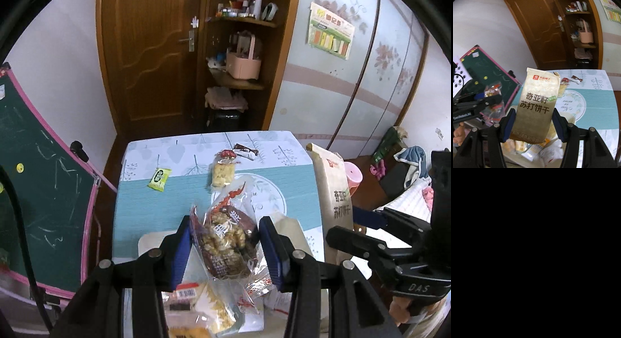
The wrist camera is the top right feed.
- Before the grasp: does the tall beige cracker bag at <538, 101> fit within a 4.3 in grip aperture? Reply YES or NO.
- YES
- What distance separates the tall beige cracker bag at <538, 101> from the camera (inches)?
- 4.5 in
